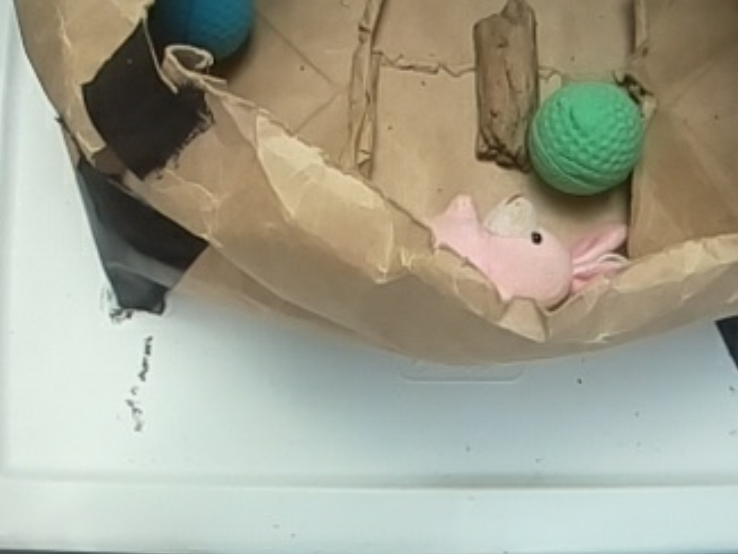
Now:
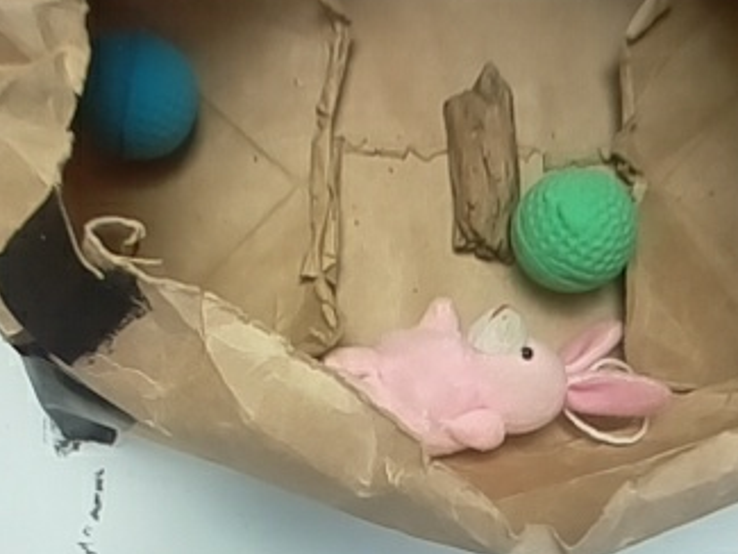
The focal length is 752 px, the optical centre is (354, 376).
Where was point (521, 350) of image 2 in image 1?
[531, 235]
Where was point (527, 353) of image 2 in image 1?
[537, 238]
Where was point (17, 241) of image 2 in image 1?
[106, 69]
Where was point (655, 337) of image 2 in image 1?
[656, 239]
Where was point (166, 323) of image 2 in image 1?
[226, 136]
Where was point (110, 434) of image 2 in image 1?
[160, 302]
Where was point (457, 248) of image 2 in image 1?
[480, 155]
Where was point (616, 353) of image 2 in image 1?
[620, 251]
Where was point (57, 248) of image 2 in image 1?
[141, 68]
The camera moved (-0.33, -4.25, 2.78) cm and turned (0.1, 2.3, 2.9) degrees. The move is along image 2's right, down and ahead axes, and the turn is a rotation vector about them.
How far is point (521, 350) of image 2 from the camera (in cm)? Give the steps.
Same point in image 1: (531, 235)
Lens distortion: small
Corrected for the turn = (531, 235) rotated by (-0.1, -2.3, -2.9) degrees = (492, 230)
Shift in y = 230 - 350 = -120 px
Pixels from centre = 230 - 376 = -146 px
Depth = (focal length · move down - pixels from centre · move ahead) / shift = (752 · (-4.25) - (-146) · 2.78) / (-120) = (-3196 - (-405.88)) / (-120) = -2790.12 / (-120) = 23.3 cm
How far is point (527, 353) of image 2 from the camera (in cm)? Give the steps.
Same point in image 1: (537, 238)
Lens distortion: small
Corrected for the turn = (537, 238) rotated by (-0.1, -2.3, -2.9) degrees = (498, 232)
Shift in y = 232 - 353 = -121 px
Pixels from centre = 232 - 376 = -144 px
Depth = (focal length · move down - pixels from centre · move ahead) / shift = (752 · (-4.25) - (-144) · 2.78) / (-121) = (-3196 - (-400.32)) / (-121) = -2795.68 / (-121) = 23.1 cm
